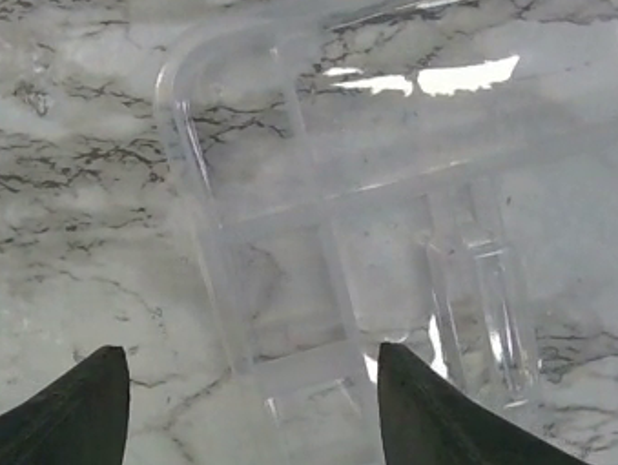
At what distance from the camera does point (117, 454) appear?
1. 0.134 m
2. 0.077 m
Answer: 1
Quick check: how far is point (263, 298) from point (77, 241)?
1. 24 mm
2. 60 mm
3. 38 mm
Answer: 2
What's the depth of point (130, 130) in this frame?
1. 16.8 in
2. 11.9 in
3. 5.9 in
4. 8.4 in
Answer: 4
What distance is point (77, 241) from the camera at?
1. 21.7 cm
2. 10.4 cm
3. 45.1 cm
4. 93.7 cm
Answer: 1
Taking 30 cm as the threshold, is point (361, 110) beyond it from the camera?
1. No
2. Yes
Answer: 1
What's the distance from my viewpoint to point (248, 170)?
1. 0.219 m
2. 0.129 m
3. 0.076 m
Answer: 1
